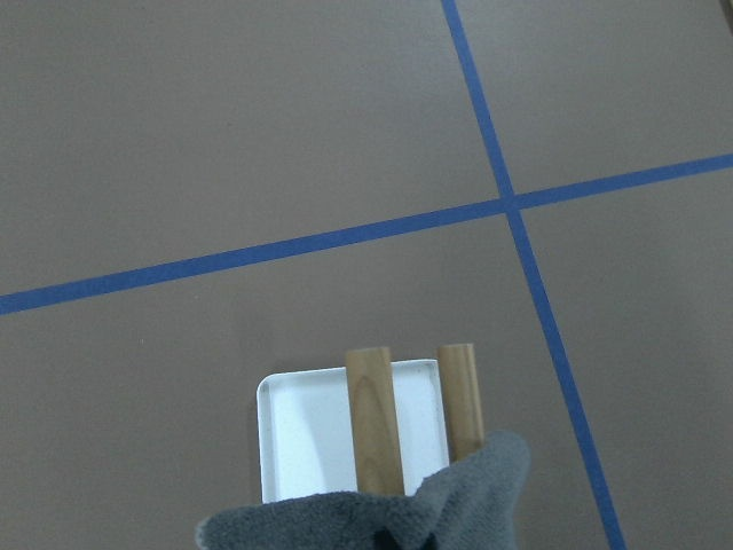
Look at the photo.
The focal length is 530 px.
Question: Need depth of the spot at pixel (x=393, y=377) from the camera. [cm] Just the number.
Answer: 30.6

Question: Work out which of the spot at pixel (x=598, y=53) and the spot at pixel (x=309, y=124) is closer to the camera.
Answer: spot at pixel (x=309, y=124)

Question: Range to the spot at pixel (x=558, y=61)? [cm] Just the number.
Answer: 37.9

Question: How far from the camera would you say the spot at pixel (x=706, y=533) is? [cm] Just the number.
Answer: 32.3

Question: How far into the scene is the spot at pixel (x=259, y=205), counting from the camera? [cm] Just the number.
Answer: 31.5

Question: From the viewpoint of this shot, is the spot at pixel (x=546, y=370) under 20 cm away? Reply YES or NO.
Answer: NO

